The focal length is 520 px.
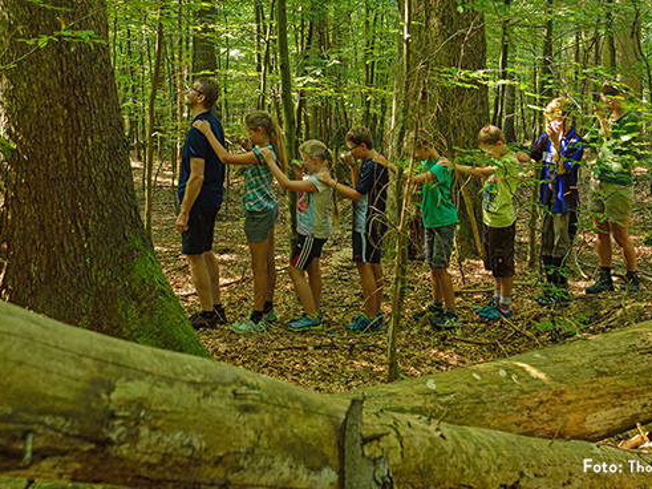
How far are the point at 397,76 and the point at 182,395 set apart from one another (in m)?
4.07

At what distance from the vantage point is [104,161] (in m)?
3.63

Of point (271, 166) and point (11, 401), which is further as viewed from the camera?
point (271, 166)

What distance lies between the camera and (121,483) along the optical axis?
1344mm

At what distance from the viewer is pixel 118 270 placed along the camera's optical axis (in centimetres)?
368

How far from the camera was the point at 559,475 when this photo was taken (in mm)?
2596

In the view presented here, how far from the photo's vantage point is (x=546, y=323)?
14.3 feet

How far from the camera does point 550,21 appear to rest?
669 cm

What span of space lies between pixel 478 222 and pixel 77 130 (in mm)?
6037

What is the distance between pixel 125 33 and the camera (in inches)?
624

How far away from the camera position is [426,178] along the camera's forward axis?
12.9ft

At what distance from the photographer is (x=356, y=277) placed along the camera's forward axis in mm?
7260

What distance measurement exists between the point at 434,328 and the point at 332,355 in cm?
128

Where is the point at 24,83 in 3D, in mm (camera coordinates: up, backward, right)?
(1061, -3361, -1982)

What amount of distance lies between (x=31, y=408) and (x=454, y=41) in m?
7.34

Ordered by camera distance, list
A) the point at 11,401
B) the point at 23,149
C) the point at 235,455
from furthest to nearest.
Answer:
the point at 23,149
the point at 235,455
the point at 11,401

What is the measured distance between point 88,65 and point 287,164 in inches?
93.4

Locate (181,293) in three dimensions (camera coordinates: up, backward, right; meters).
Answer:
(-0.60, -6.41, -1.81)

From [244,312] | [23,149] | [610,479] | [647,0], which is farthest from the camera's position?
[647,0]

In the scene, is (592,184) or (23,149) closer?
(23,149)

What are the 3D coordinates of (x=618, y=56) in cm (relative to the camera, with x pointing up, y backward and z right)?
(500, -1381, 777)

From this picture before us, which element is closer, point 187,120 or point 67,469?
point 67,469

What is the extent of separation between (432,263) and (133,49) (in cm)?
1898
